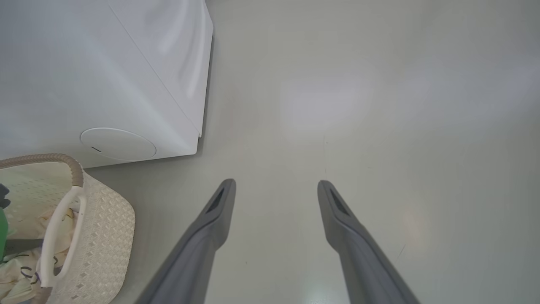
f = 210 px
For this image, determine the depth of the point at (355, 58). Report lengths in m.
Approximately 0.484 metres.

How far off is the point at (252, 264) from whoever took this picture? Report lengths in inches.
Approximately 11.9 inches.

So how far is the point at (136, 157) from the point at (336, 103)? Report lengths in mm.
Approximately 408 millimetres.

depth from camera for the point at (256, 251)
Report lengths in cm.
Approximately 31.1 centimetres.

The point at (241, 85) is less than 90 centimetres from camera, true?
Yes.

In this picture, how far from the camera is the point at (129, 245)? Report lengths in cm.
Approximately 33.9 centimetres.

